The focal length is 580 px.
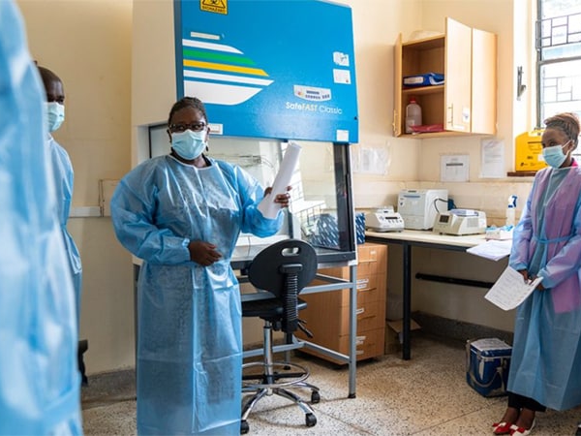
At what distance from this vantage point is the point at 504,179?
4076 mm

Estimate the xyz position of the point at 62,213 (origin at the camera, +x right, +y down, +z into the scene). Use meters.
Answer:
(-0.95, -0.02, 2.45)

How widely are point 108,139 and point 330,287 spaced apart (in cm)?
147

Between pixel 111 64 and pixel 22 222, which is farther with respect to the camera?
pixel 111 64

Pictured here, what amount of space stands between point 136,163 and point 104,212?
0.36 m

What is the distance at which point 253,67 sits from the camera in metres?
2.90

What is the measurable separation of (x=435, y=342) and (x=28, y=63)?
4.05m

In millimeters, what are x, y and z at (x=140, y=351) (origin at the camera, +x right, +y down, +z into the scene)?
(-575, 513, 2252)

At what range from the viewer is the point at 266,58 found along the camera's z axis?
9.64 ft

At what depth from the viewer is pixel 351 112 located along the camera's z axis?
129 inches

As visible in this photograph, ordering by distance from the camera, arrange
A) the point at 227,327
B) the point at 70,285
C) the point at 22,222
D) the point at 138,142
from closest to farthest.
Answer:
1. the point at 22,222
2. the point at 70,285
3. the point at 227,327
4. the point at 138,142

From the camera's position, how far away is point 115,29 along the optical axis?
3.23 m

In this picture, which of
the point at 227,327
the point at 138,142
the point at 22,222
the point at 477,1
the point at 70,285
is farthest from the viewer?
the point at 477,1

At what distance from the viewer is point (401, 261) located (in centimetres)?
445

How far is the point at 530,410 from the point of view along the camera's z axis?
2.70 m

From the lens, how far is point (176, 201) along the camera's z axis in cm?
221

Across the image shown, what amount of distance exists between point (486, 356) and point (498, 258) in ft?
1.83

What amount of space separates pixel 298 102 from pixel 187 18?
0.70m

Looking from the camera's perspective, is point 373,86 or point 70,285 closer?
point 70,285

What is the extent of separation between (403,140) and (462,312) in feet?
4.62

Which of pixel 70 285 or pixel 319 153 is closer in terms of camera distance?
pixel 70 285

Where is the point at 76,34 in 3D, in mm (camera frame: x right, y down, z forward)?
(-1128, -966, 3088)

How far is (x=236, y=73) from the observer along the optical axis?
9.31 feet
